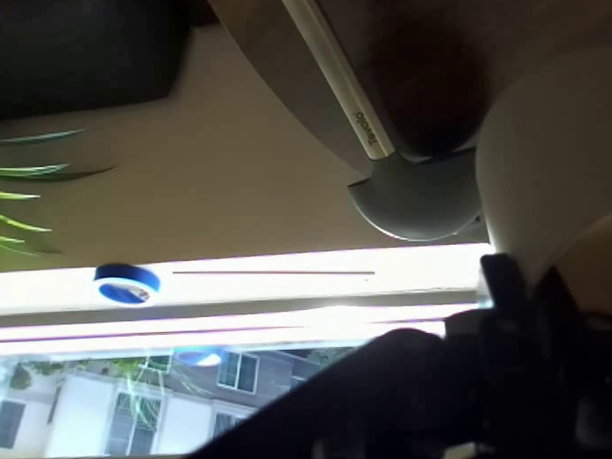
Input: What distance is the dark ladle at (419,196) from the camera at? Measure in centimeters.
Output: Depth: 34.2 centimeters.
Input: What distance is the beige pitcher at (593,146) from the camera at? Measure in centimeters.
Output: Depth: 15.0 centimeters.
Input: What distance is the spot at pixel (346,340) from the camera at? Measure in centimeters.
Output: Depth: 120.5 centimeters.
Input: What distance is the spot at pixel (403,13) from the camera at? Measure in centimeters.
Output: Depth: 32.2 centimeters.
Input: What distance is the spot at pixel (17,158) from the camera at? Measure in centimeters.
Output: Depth: 113.2 centimeters.
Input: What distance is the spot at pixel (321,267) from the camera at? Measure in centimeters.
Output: Depth: 101.9 centimeters.
